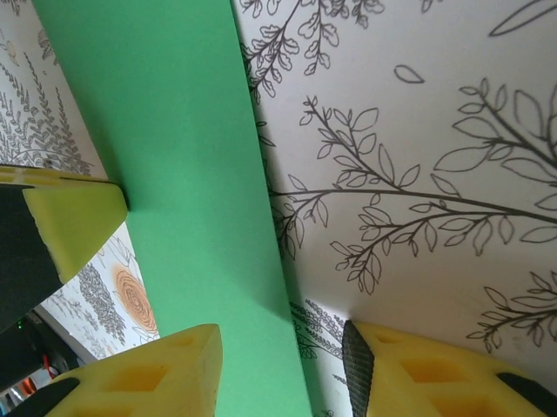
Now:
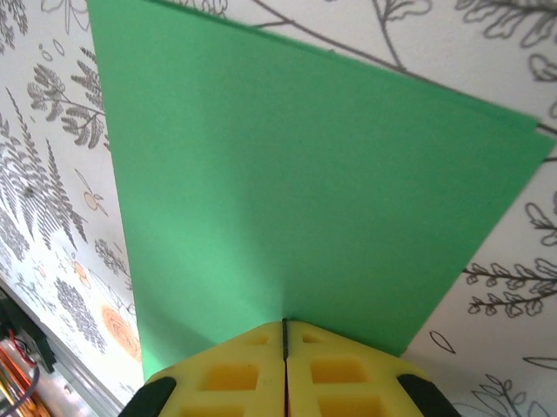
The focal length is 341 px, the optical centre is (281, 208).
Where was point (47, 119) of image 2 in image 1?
[55, 64]
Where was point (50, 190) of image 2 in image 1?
[63, 150]
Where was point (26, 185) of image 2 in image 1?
[46, 159]
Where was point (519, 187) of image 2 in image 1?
out of view
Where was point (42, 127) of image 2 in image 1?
[52, 77]
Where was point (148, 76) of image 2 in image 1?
out of view
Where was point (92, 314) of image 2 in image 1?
[109, 291]
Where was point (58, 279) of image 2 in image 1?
hidden
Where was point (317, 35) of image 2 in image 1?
out of view
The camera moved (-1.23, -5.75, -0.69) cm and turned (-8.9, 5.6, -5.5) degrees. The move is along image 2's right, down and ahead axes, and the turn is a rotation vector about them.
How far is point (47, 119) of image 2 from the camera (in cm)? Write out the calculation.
In image 1: (55, 64)
Lens distortion: small
Corrected for the turn = (55, 64) rotated by (8.9, -5.6, 5.5) degrees = (-1, -45)
Shift in y = -45 − 119 = -164 px
Pixels from centre = -45 − 208 = -253 px
Depth = (focal length × move down − pixels from centre × move ahead) / shift = (341 × (-5.75) − (-253) × (-0.69)) / (-164) = (-1960.75 − 174.57) / (-164) = -2135.32 / (-164) = 13.0 cm
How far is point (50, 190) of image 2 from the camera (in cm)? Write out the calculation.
In image 1: (63, 150)
Lens distortion: small
Corrected for the turn = (63, 150) rotated by (8.9, -5.6, 5.5) degrees = (11, 62)
Shift in y = 62 − 190 = -128 px
Pixels from centre = 62 − 208 = -146 px
Depth = (focal length × move down − pixels from centre × move ahead) / shift = (341 × (-5.75) − (-146) × (-0.69)) / (-128) = (-1960.75 − 100.74) / (-128) = -2061.49 / (-128) = 16.1 cm
